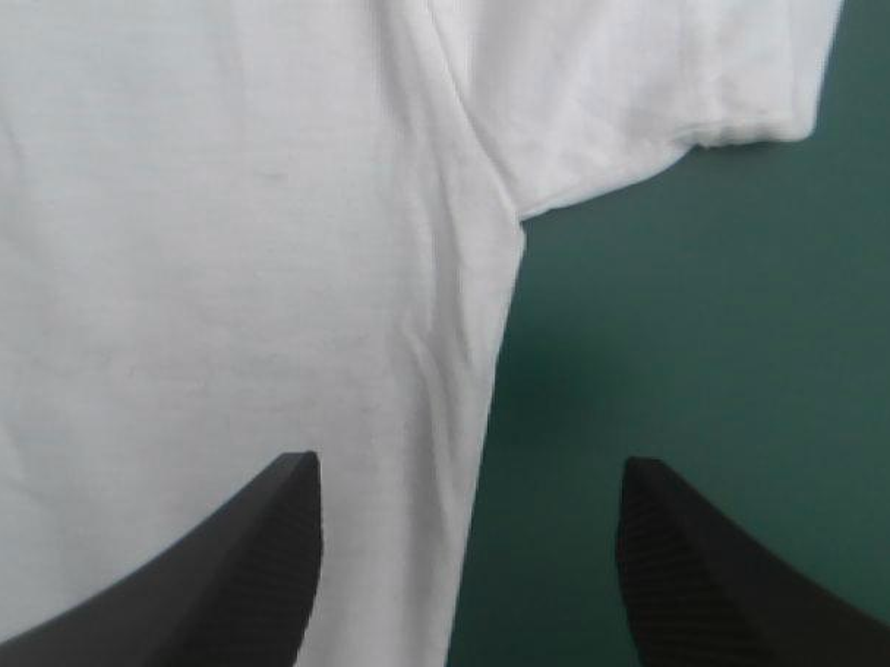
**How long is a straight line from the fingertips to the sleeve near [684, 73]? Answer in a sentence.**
The gap between the jaw tips and the sleeve near [684, 73] is about 117 millimetres.

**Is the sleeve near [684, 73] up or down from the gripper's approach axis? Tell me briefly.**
It's up in the gripper's frame.

